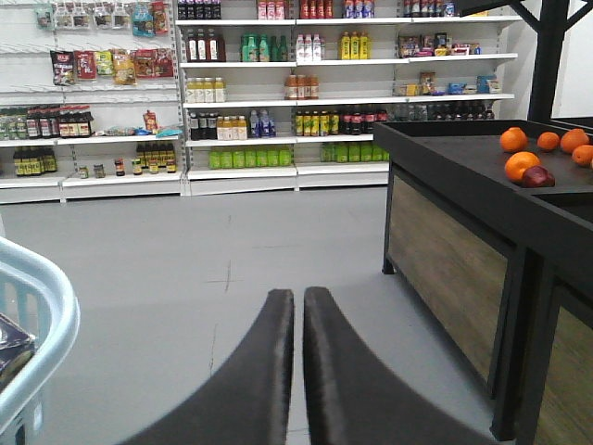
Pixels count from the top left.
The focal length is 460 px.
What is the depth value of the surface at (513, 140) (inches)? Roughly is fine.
66in
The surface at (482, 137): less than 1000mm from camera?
no
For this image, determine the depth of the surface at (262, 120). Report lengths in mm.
3697mm
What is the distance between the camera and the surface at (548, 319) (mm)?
1006mm
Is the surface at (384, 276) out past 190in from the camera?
no
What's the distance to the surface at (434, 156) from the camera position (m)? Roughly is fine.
1.42m
